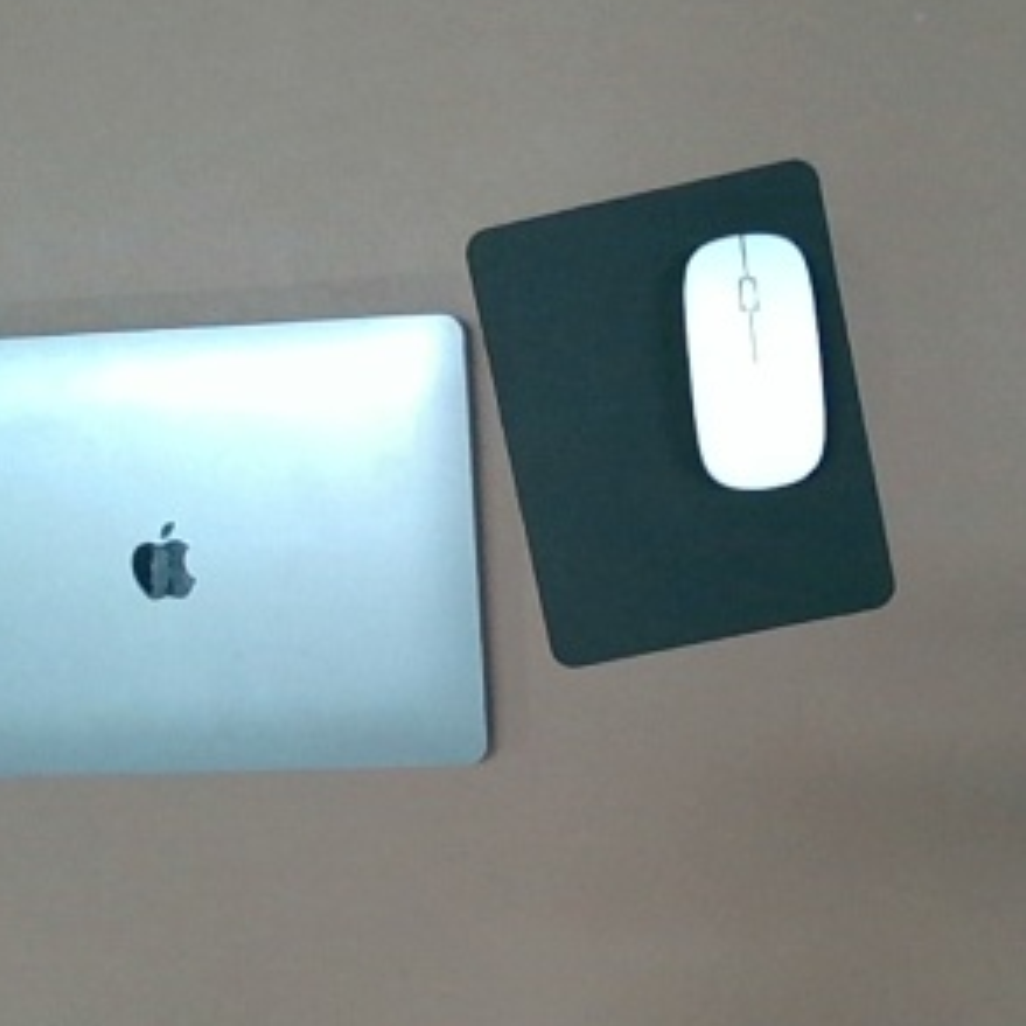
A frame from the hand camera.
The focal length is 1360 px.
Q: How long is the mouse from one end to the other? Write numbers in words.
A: Eleven centimetres.
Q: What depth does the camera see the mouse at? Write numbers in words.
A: Sixty centimetres.
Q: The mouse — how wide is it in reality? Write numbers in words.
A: Six centimetres.
